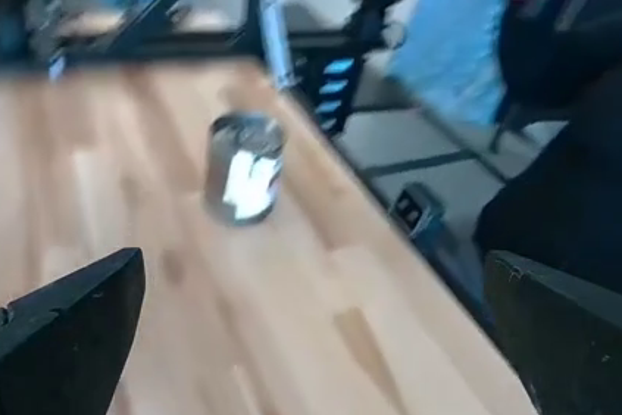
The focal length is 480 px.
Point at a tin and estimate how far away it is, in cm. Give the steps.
Location: (247, 136)
Endpoints: (239, 225), (249, 112)
Size in the image = √((249 - 239)² + (225 - 112)²) = 113 px
True size ≈ 11.9 cm
Depth = focal length × true size / size in the image = 480 × 11.9 / 113 = 50.5 cm
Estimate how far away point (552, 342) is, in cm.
8.5
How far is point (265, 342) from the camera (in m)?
0.41
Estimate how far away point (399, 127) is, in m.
2.62
